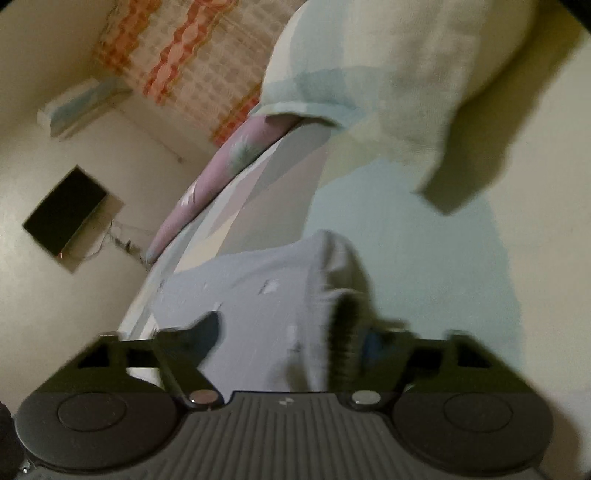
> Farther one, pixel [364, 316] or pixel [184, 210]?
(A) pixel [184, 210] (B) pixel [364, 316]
A
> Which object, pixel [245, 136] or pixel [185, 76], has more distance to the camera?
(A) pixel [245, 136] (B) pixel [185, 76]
B
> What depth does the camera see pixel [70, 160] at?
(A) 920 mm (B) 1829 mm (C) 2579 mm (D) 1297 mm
B
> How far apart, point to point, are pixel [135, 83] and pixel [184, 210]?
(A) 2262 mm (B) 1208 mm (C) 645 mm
A
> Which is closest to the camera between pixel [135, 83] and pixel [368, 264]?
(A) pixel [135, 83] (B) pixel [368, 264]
B
